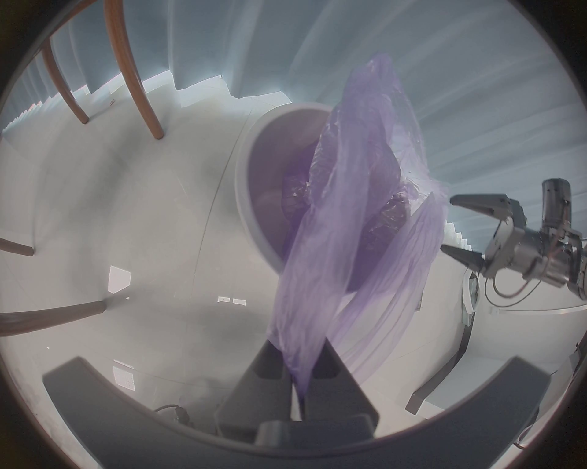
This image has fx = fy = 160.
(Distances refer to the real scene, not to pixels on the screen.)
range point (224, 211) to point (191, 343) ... 302 millimetres.
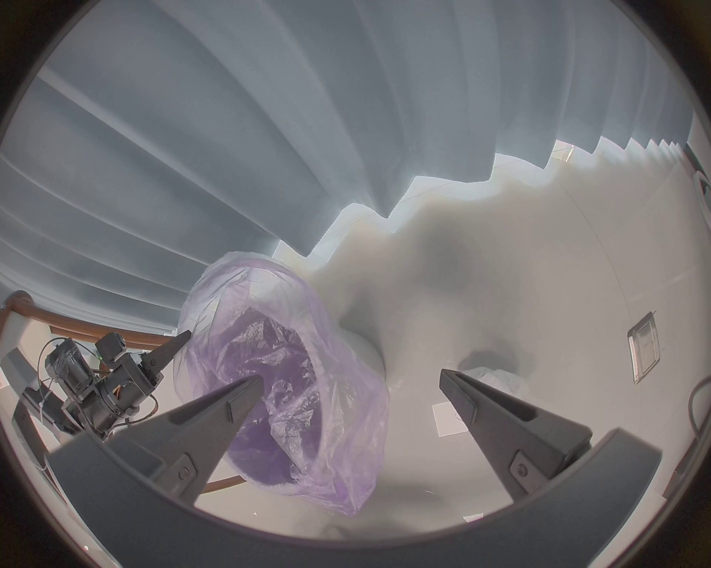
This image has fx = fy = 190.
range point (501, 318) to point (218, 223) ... 604 millimetres.
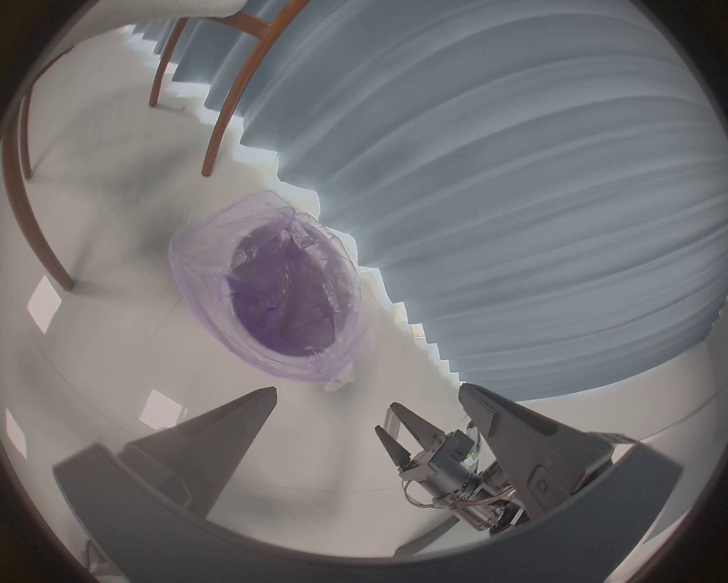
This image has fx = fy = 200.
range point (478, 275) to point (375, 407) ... 602 millimetres.
